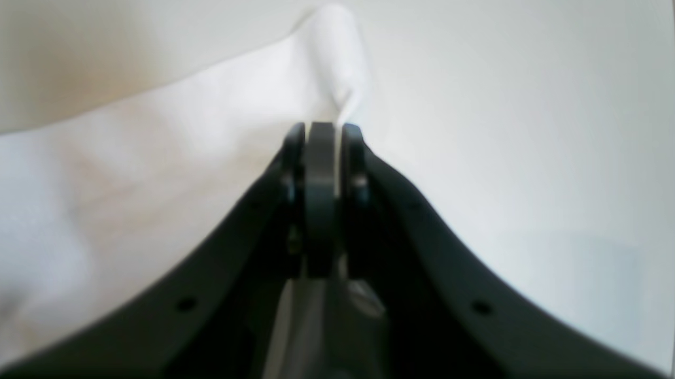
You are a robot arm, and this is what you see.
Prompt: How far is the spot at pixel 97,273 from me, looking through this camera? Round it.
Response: approx. 12 centimetres

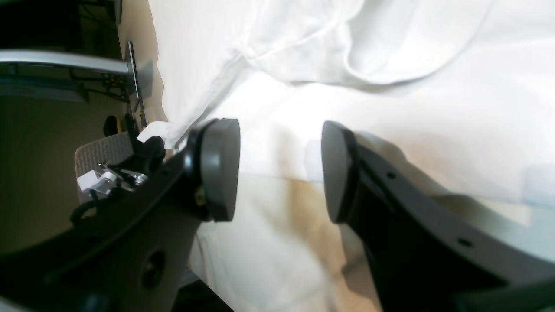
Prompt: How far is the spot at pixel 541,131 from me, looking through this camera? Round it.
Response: approx. 7 centimetres

